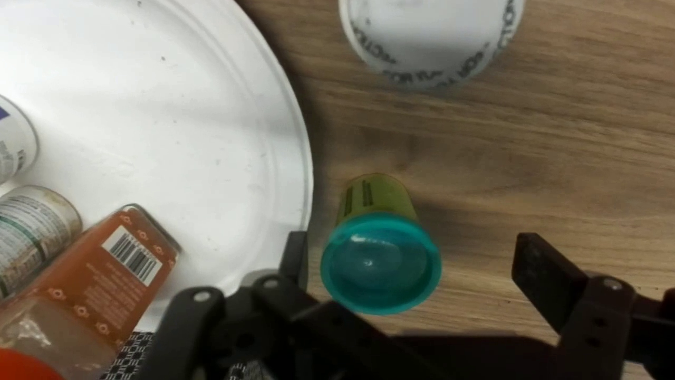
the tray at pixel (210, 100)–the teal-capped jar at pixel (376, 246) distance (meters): 0.10
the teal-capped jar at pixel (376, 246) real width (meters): 0.05
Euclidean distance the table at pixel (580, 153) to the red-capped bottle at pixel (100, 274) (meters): 0.24
